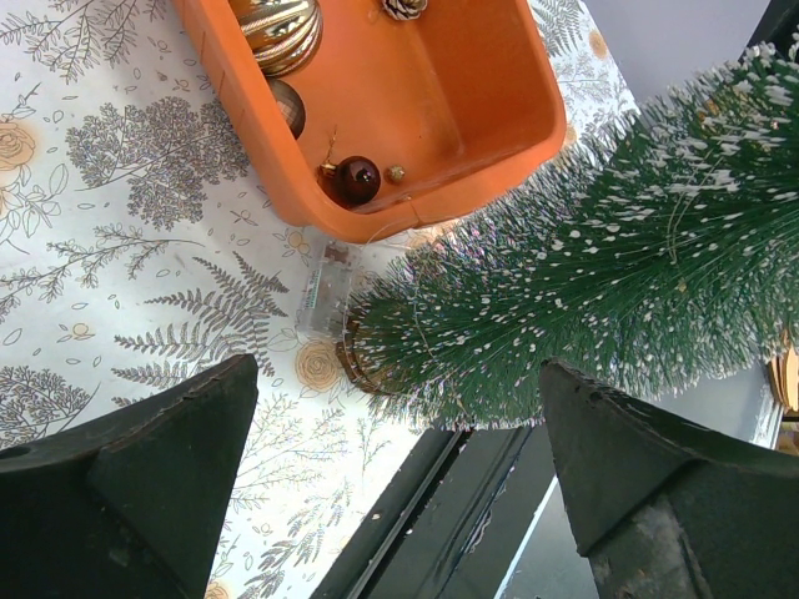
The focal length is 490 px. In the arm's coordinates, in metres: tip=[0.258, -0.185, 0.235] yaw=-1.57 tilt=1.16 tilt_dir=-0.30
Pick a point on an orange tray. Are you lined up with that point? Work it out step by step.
Orange tray: pixel (447, 94)
Spot straight below the gripper: (210, 383)
Gap right in the picture ≈ 0.191 m
Gap up in the picture ≈ 0.284 m
Picture right, in the arm's axes = (cos(yaw), sin(yaw)) = (cos(-1.57), sin(-1.57)) = (0.001, -1.000)
Picture up, in the arm's axes = (-sin(yaw), cos(yaw)) = (1.000, 0.001)
Move = gap right * picture right + gap up * picture up = 0.191 * (0.001, -1.000) + 0.284 * (1.000, 0.001) = (0.284, -0.191) m
New position = tip + move = (0.258, -0.185) + (0.284, -0.191) = (0.542, -0.376) m
Length of the move = sqrt(0.284^2 + (-0.191)^2) = 0.342 m
Lined up (within 0.02 m)? 0.342 >= 0.02, so no
